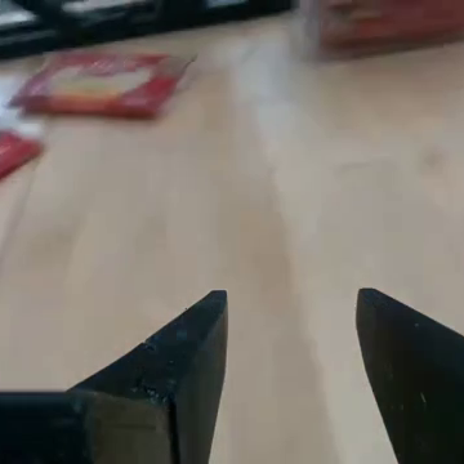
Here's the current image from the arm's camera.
Straight-line range from the fingertips to the red packet at [89, 83]: 37.9 centimetres.
